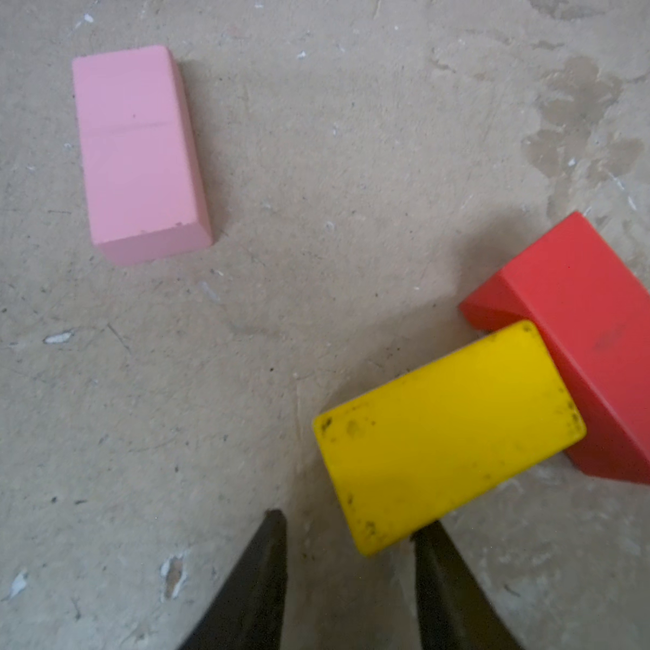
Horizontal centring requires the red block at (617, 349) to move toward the left.
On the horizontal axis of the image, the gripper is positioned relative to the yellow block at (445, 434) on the left.
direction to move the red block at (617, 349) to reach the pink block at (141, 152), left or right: left
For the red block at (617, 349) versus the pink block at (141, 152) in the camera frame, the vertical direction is down.
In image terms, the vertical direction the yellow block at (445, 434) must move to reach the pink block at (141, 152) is up.
